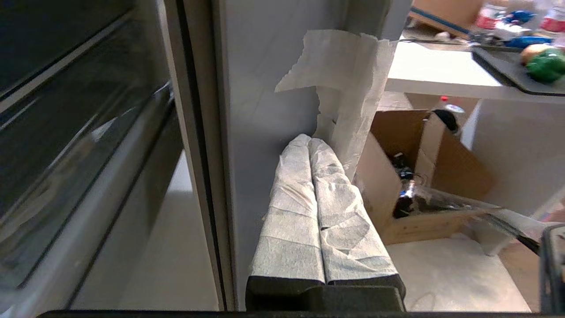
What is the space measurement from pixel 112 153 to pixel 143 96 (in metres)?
0.13

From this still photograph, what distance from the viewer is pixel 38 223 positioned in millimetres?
236

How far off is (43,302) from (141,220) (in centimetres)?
18.9

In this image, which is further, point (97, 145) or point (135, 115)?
point (135, 115)

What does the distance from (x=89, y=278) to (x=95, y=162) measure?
12.2 cm

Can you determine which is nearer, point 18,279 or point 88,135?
point 18,279

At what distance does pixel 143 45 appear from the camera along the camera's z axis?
44.7 cm

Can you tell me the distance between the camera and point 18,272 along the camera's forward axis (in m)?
0.22

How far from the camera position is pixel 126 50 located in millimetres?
394

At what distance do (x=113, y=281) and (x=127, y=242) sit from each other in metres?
0.05

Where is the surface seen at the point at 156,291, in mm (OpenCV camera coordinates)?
(-201, 209, 460)

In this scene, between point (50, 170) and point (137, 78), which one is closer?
point (50, 170)

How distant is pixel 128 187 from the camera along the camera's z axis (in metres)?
0.39

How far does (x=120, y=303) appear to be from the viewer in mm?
358

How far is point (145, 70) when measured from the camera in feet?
1.49

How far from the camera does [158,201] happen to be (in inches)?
19.39

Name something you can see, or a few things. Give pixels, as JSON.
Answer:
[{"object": "open cardboard box", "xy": [423, 176]}, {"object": "torn paper strip", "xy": [353, 74]}]

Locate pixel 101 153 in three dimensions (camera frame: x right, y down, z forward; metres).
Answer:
(-0.207, -0.009, 0.329)
